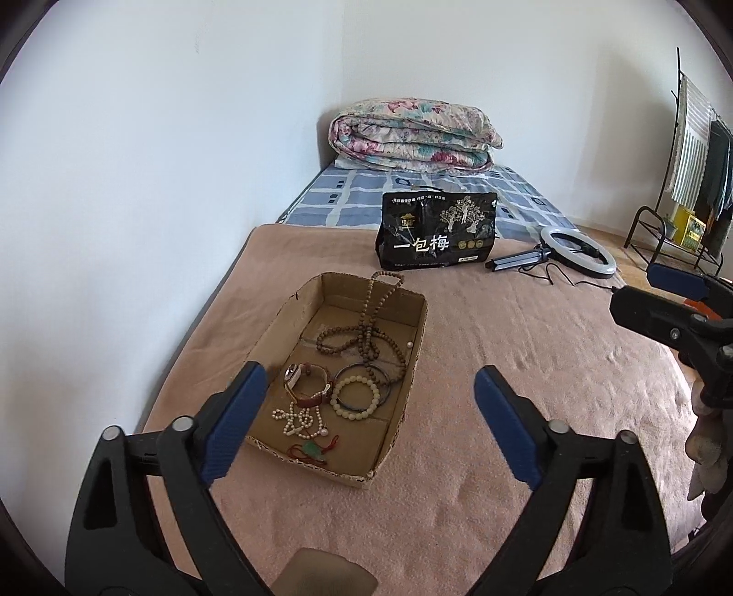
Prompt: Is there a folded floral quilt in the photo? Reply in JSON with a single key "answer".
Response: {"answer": "yes"}

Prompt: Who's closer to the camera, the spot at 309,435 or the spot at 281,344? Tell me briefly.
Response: Going with the spot at 309,435.

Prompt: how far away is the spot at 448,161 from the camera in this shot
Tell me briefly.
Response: Depth: 42.6in.

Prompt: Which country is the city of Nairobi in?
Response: Kenya

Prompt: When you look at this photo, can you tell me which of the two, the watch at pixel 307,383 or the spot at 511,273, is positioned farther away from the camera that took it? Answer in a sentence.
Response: The spot at 511,273 sits farther back.

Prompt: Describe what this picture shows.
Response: A gripper with blue pads reaches over a bed with a pinkish-brown cover, where a shallow cardboard box of beads and bracelets sits near a black bag and a ring light.

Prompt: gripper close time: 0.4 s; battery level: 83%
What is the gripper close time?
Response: The gripper close time is 0.4 s.

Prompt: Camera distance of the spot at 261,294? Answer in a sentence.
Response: It's about 18.3in away.

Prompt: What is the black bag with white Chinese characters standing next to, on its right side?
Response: It is standing next to a white ring-shaped light with a dark handle.

